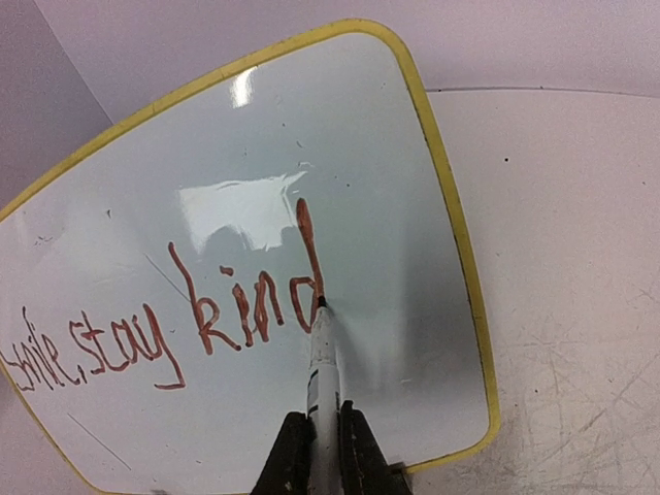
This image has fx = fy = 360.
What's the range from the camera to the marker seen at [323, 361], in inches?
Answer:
4.3
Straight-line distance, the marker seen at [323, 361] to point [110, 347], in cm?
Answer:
11.3
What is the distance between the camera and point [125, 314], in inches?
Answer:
5.6
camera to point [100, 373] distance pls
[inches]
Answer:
6.2
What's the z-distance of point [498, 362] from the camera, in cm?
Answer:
20.9
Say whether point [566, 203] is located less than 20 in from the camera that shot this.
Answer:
yep
